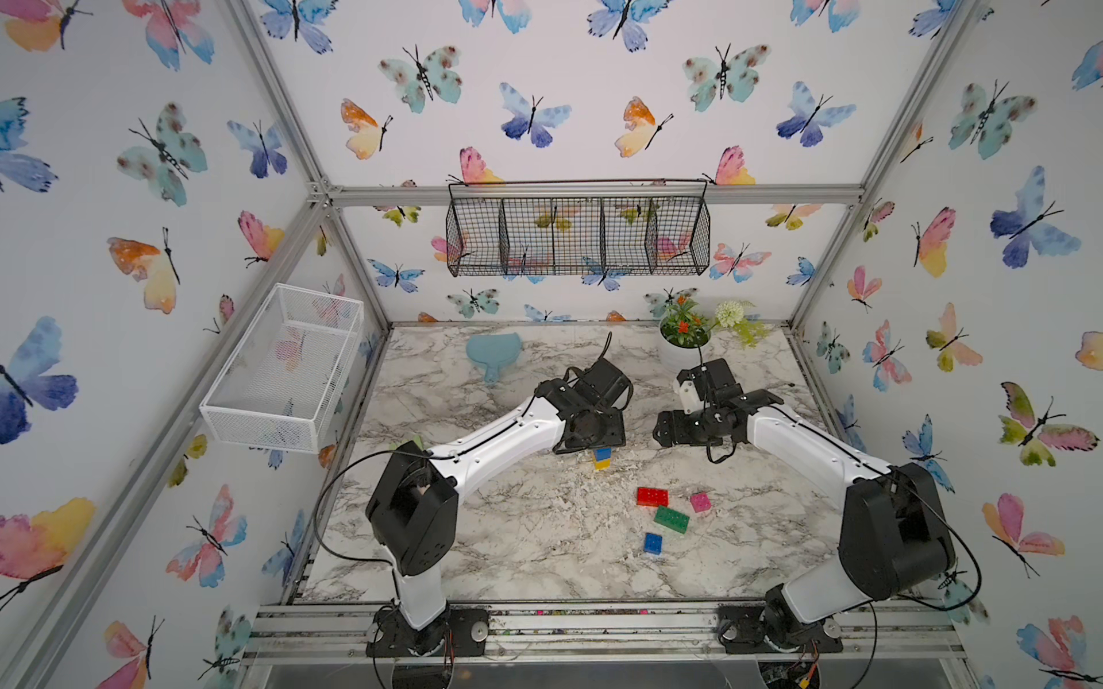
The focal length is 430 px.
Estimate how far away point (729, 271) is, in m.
1.146
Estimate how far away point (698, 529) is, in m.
0.872
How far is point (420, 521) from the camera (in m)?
0.451
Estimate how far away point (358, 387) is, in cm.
115.2
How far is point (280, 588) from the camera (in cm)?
84.6
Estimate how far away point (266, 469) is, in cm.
82.4
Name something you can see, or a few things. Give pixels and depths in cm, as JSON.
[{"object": "pink small lego brick", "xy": [701, 502], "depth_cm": 88.6}, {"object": "potted plant white pot", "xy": [684, 333], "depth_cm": 101.1}, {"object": "green lego brick", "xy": [676, 521], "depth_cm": 86.4}, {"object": "aluminium front rail", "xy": [934, 632], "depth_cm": 76.3}, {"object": "blue small lego brick", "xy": [652, 544], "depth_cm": 83.7}]
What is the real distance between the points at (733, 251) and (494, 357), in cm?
67.3
